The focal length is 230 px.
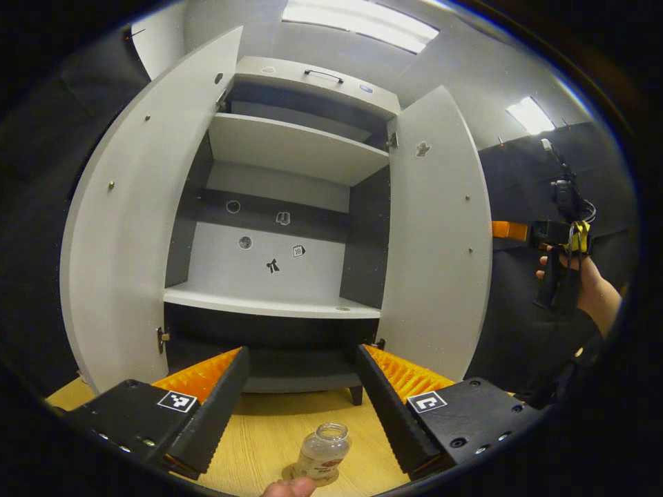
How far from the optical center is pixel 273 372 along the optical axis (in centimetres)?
43.3

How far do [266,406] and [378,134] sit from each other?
0.91 m

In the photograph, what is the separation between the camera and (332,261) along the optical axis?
0.69 metres

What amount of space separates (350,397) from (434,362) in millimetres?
392

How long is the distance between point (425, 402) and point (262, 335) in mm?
610

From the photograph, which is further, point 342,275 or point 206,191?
point 342,275

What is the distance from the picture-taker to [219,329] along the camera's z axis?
53.8 centimetres

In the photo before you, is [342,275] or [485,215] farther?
[342,275]

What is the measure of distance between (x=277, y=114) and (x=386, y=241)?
51.0cm

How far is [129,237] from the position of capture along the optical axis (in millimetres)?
165

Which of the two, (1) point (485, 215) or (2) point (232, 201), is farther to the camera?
(2) point (232, 201)

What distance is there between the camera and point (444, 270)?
0.33 meters

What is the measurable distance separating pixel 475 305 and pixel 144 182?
0.46m

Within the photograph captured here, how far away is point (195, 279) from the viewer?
0.53m

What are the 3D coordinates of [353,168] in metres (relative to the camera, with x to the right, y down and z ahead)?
(0.065, -0.256, 0.598)

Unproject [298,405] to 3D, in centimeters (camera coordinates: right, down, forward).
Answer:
(-7.5, 47.7, 45.2)

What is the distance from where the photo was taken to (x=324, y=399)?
0.50 metres

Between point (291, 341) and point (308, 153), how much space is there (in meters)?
0.61

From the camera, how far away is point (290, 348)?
597 mm

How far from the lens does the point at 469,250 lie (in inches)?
11.39

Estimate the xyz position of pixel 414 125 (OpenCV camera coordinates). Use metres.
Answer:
(0.203, -0.328, 0.429)

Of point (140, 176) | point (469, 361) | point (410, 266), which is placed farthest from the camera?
point (410, 266)

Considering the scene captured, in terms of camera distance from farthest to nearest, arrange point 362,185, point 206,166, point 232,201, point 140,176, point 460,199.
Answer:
point 362,185, point 232,201, point 206,166, point 460,199, point 140,176
